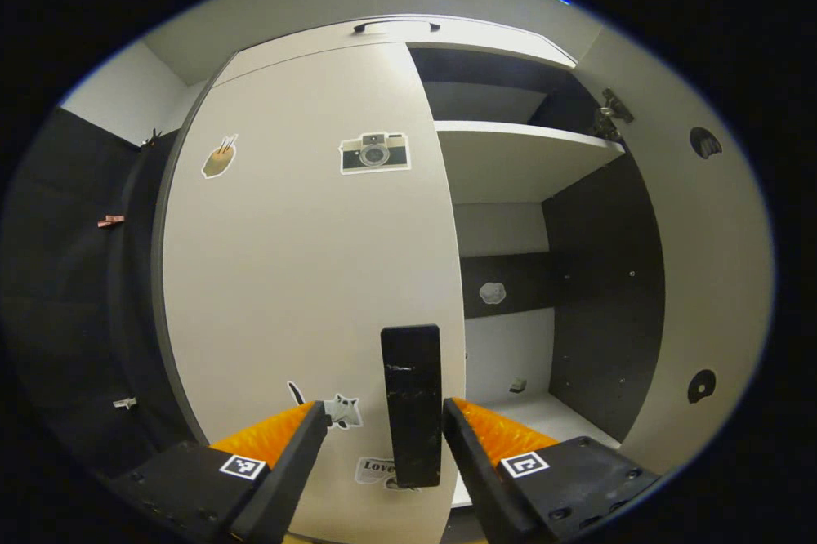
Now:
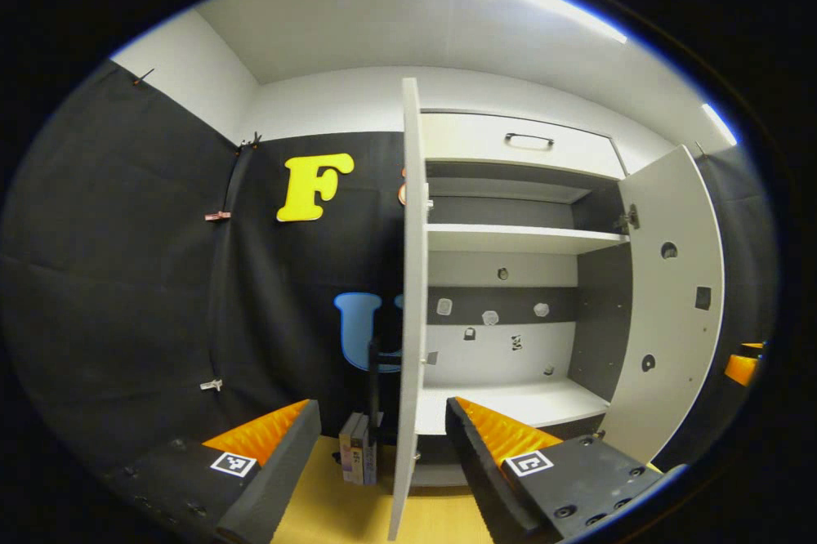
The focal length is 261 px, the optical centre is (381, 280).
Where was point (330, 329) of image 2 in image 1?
hidden
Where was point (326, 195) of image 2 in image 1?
hidden
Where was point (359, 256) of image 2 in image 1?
hidden
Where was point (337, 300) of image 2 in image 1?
hidden
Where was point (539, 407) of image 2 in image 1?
hidden
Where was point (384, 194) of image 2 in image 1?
hidden
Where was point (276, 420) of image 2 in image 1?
on the gripper
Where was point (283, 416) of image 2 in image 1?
on the gripper
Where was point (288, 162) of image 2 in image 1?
hidden
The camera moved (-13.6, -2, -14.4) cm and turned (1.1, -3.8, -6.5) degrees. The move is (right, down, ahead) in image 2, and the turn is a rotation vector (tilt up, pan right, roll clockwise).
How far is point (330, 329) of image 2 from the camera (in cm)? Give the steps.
Match in image 1: hidden, so can't triangulate
Depth ≈ 74.8 cm
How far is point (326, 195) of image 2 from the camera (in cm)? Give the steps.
Match in image 1: hidden, so can't triangulate
Depth ≈ 76.5 cm
